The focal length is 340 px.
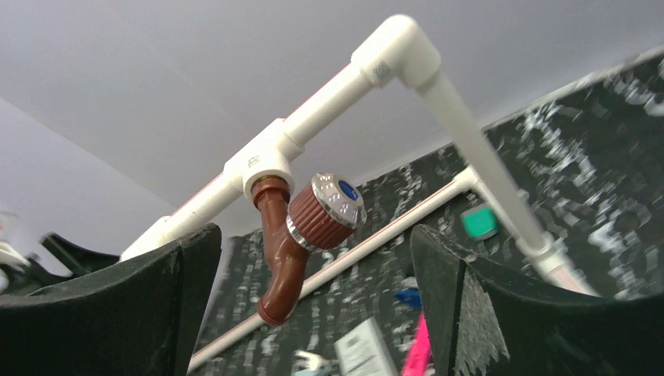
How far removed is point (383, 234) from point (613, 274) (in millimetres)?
340

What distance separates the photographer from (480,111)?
0.67 meters

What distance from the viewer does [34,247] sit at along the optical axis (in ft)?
2.30

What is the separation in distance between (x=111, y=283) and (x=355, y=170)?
0.74 meters

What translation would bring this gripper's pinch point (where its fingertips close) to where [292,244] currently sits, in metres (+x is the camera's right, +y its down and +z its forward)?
(-0.015, 0.012, 0.040)

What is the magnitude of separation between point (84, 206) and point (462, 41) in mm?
891

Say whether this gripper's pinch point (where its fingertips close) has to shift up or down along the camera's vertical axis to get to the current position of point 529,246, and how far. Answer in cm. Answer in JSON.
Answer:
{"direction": "down", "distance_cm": 4.7}

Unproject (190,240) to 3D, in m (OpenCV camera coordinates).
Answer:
(-0.050, 0.017, 0.119)

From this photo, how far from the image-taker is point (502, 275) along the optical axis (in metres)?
0.09

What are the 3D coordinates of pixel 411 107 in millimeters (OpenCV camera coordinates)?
(157, -167, 676)

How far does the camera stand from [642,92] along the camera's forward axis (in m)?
0.51

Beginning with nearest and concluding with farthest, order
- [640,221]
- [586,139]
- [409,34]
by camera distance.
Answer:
[409,34] < [640,221] < [586,139]

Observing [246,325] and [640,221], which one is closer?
[640,221]

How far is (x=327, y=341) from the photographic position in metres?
0.60

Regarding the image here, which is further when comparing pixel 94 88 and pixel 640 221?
pixel 94 88

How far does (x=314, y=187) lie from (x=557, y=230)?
1.439 feet

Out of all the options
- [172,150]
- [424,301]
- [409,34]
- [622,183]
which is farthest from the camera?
[172,150]

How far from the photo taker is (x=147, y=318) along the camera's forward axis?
8.9 centimetres

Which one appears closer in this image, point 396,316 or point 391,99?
point 396,316

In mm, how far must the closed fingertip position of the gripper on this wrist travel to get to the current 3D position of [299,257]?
47

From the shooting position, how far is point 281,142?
0.834ft

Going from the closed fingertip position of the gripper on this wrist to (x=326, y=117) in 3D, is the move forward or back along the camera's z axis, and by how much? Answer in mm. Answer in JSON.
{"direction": "forward", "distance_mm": 100}

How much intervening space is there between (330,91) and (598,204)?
427mm

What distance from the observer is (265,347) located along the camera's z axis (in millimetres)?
689

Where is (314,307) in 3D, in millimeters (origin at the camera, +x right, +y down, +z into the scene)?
(-36, 230, 673)

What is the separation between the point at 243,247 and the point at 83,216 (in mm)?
396

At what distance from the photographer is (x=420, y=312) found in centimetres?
52.5
